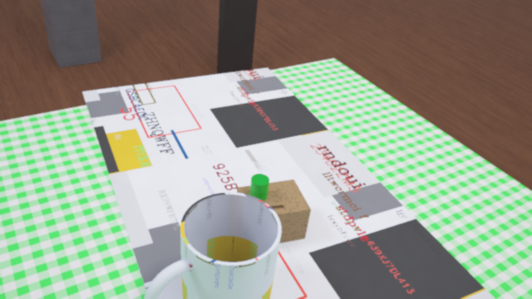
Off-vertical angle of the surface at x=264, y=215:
0°
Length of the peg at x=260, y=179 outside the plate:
21 mm
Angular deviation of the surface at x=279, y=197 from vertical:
90°
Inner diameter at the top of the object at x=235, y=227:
73 mm
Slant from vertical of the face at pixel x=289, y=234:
0°
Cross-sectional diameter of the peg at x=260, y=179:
18 mm
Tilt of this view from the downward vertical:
54°
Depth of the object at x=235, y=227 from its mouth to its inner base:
84 mm
